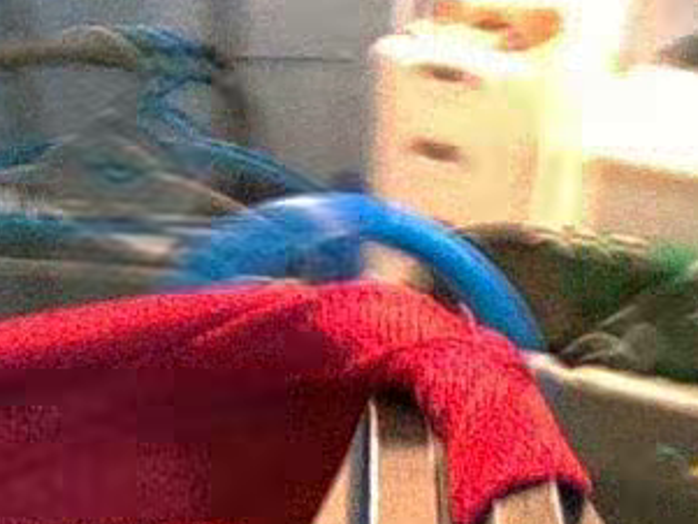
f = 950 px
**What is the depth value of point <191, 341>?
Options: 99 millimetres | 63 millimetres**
99 millimetres

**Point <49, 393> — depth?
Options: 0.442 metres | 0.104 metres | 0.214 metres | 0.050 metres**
0.104 metres

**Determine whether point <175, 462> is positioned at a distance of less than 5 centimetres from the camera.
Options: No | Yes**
No

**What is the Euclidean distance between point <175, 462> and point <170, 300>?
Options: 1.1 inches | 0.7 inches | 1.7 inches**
0.7 inches

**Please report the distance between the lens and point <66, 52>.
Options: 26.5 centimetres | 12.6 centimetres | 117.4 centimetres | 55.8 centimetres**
55.8 centimetres

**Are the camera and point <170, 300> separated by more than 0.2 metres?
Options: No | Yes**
No

